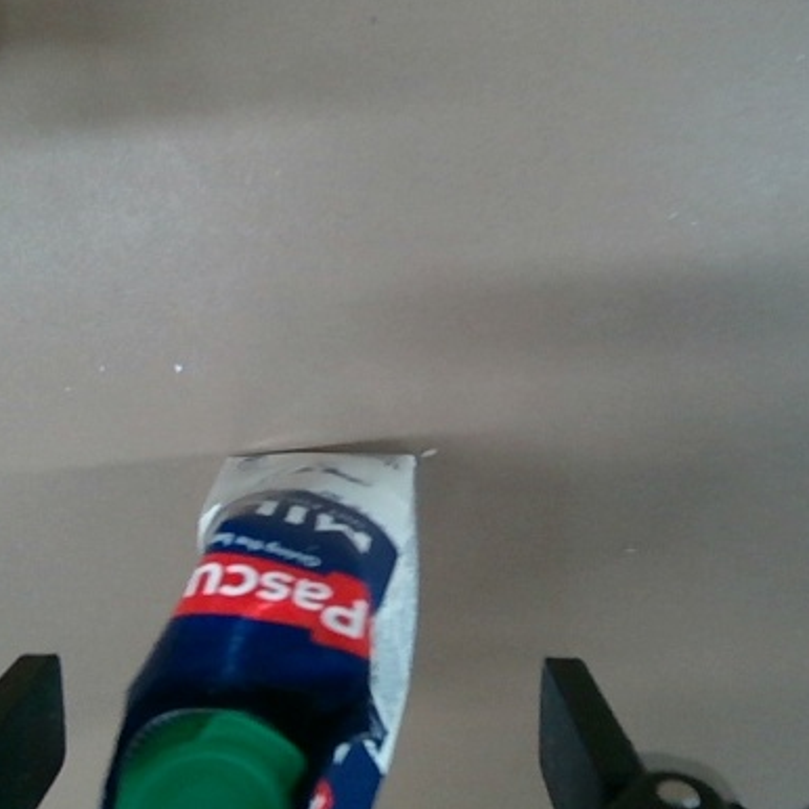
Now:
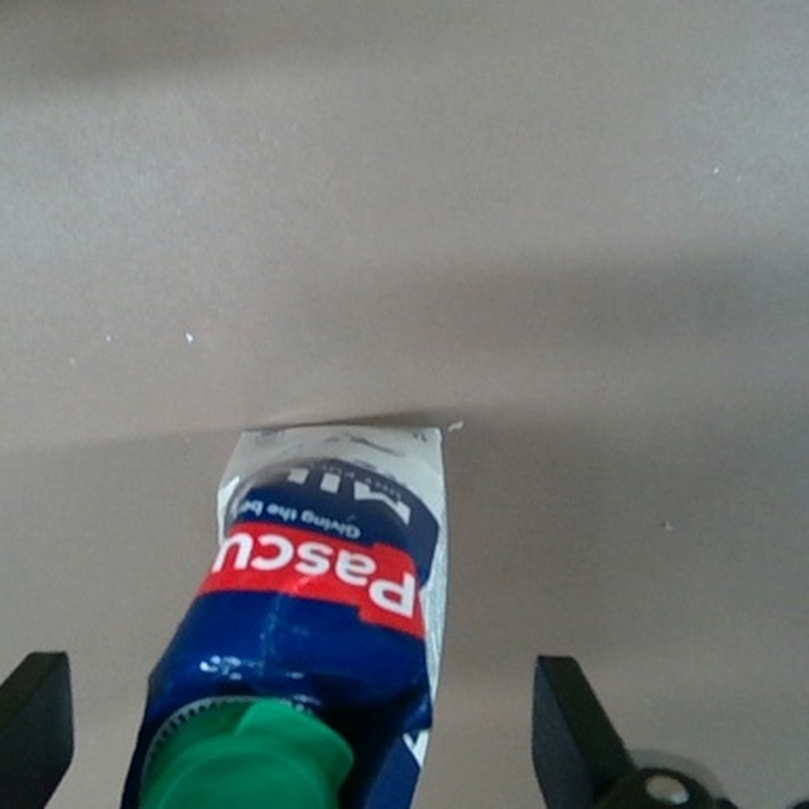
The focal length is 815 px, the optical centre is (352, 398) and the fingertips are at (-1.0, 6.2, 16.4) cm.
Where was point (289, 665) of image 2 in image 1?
[249, 682]
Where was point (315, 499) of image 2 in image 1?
[280, 531]
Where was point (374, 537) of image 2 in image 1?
[331, 566]
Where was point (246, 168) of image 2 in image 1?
[232, 210]
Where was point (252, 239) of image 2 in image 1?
[238, 276]
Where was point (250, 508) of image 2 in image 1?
[221, 539]
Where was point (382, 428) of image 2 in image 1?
[357, 456]
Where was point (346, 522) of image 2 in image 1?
[307, 552]
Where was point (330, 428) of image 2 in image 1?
[308, 456]
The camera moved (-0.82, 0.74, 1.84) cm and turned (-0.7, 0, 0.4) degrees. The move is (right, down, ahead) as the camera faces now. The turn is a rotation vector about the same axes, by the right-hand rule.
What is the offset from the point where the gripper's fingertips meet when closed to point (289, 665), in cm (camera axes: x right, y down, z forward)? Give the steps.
Match in image 1: (249, 682)
Lens distortion: small
Without the rotation = (249, 682) rotated by (0.7, 0, -0.4) degrees = (251, 672)
Shift in x = 251 - 289 = -38 px
Pixels from centre = 251 - 352 = -101 px
Depth = (focal length * move right - pixels from centre * move ahead) / shift = (815 * (-0.82) - (-101) * 1.84) / (-38) = (-668.3 - (-185.84)) / (-38) = -482.46 / (-38) = 12.7 cm
Right of the camera = (x - centre x) * depth / focal length = (289 - 352) * 12.7 / 815 = -1.0 cm
Down from the camera = (y - centre y) * depth / focal length = (665 - 398) * 12.7 / 815 = 4.2 cm
Offset = (right, down, depth) - fingertips = (-1.0, 4.2, 12.7) - (-1.0, 6.2, 16.4) = (0.0, -2.0, -3.7) cm
Between the fingers? no
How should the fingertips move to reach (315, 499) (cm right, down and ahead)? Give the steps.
Match in image 1: (280, 531)
Lens distortion: small
Without the rotation = (280, 531) rotated by (0.7, 0, -0.4) degrees = (281, 521)
Shift in x = 281 - 315 = -34 px
Pixels from centre = 281 - 352 = -71 px
Depth = (focal length * move right - pixels from centre * move ahead) / shift = (815 * (-0.82) - (-71) * 1.84) / (-34) = (-668.3 - (-130.64)) / (-34) = -537.66 / (-34) = 15.8 cm
Right of the camera = (x - centre x) * depth / focal length = (315 - 352) * 15.8 / 815 = -0.7 cm
Down from the camera = (y - centre y) * depth / focal length = (499 - 398) * 15.8 / 815 = 2.0 cm
Offset = (right, down, depth) - fingertips = (-0.7, 2.0, 15.8) - (-1.0, 6.2, 16.4) = (0.3, -4.2, -0.6) cm
Between the fingers? no
